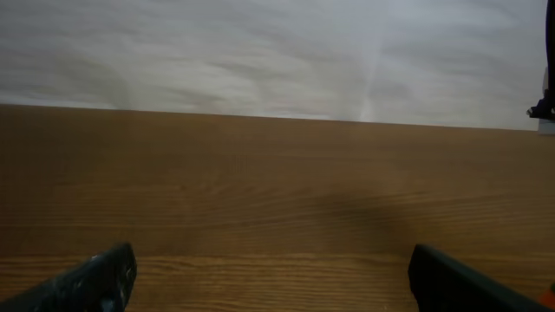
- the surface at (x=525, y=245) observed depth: 35.8 cm
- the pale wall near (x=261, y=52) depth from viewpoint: 57.2 cm
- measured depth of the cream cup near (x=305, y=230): Cream cup not found
